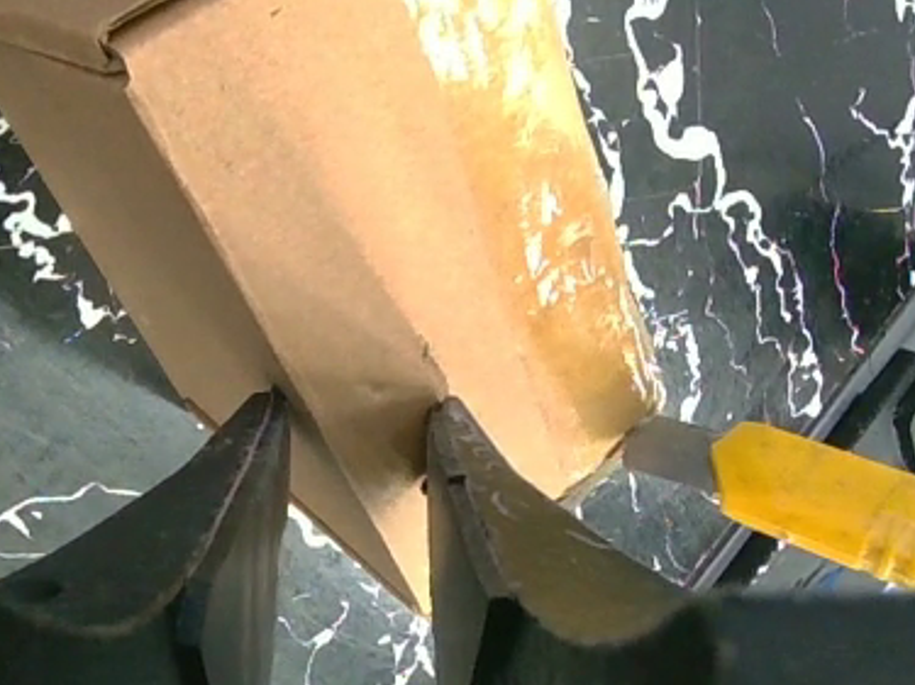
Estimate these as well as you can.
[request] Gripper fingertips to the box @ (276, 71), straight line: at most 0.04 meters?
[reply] no
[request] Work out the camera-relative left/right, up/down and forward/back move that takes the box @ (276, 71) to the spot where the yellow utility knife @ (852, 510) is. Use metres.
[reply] 0.087 meters to the right; 0.060 meters down; 0.036 meters forward
